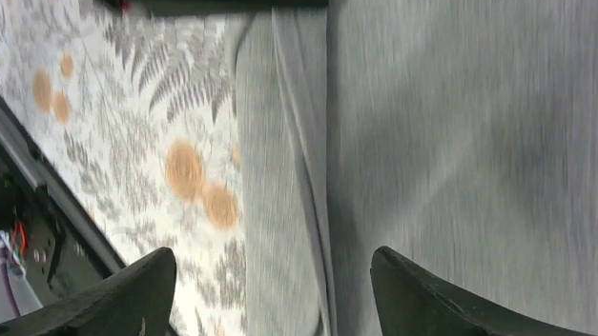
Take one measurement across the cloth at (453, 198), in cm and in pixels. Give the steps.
True size ≈ 16.7 cm
Edge pixels: (244, 198), (593, 198)
Apparent size = 593 - 244 = 349 px
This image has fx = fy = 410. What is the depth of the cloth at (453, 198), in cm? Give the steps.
Depth = focal length * true size / apparent size = 410 * 16.7 / 349 = 19.6 cm
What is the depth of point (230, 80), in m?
0.251
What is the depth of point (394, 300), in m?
0.120
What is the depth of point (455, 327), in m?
0.079
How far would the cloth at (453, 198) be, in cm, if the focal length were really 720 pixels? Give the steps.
Depth = focal length * true size / apparent size = 720 * 16.7 / 349 = 34.5 cm
